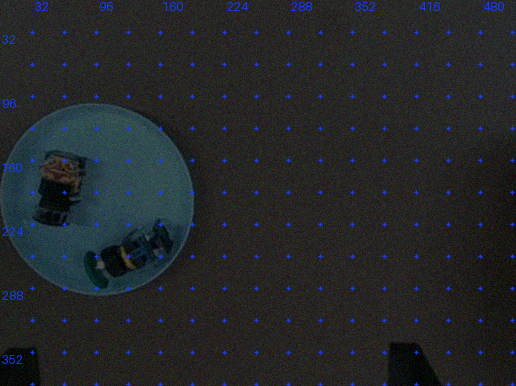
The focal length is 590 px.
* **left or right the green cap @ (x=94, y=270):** left
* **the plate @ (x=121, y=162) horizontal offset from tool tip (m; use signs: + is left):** 0.120
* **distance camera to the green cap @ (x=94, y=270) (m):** 0.552
